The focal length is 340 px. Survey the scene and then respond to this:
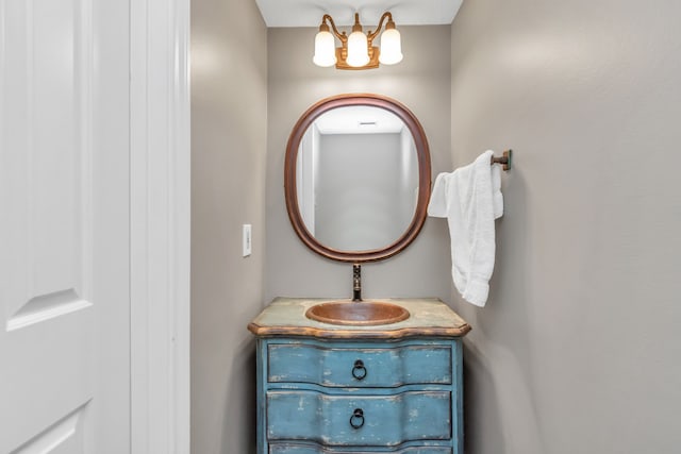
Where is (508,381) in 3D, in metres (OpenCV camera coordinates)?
(0.54, 0.49, 1.08)

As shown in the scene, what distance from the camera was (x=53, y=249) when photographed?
1.87 feet

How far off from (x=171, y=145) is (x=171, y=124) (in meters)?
0.05

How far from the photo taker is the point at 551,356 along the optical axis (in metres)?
0.84

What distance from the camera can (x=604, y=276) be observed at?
2.20 ft

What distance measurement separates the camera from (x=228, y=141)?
3.79ft

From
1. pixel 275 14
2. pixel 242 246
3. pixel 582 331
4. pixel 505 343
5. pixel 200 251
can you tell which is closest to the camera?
pixel 582 331

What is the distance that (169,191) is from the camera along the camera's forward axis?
2.46 ft

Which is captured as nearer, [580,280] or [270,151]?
[580,280]

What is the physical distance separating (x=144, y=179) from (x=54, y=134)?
183 millimetres

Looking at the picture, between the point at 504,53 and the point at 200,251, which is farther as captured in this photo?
the point at 504,53

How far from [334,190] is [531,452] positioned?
127cm

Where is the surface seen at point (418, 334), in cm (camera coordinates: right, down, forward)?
(29, 39, 124)

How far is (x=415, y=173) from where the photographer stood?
5.64 feet

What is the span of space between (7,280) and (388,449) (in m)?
1.21

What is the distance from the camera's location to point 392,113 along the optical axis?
1.71 meters

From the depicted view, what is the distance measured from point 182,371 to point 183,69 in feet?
2.29

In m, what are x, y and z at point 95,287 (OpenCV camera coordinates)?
(-0.48, 0.12, 0.66)

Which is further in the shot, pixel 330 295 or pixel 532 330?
pixel 330 295

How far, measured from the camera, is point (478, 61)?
1.34 m

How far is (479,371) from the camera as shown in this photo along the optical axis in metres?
1.33

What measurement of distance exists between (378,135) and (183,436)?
1.44m

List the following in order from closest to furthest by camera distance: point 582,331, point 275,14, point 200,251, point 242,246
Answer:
point 582,331, point 200,251, point 242,246, point 275,14
